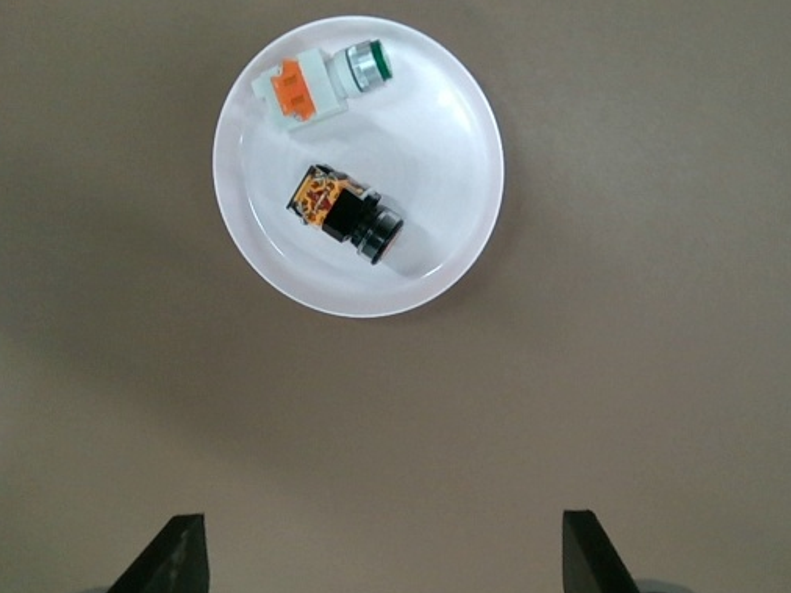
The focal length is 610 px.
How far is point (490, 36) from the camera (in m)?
0.362
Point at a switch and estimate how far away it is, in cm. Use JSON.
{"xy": [341, 207], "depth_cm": 37.0}
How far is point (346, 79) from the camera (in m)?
0.350
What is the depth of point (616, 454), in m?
0.427
